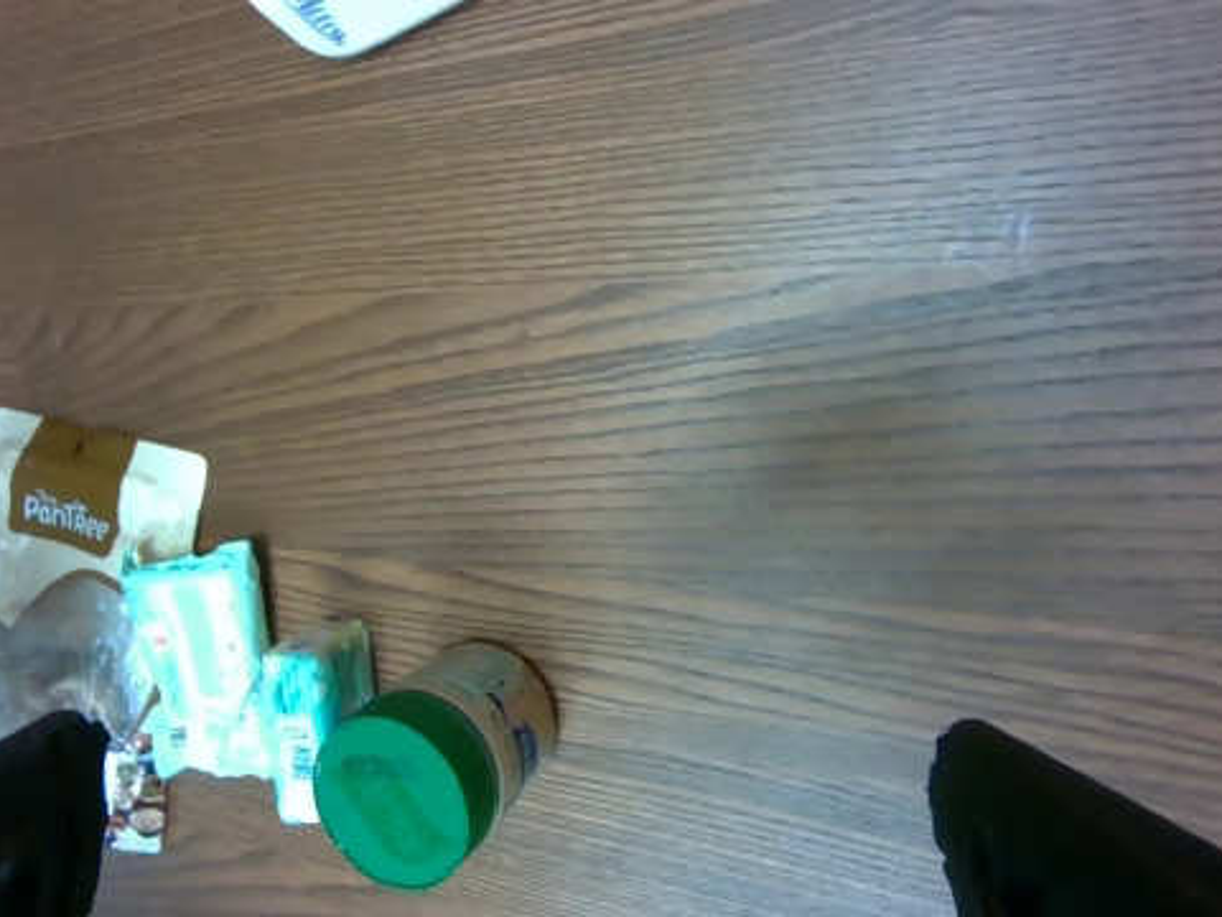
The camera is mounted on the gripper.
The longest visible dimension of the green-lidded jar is 98 millimeters.
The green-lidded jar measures 62 millimeters across.
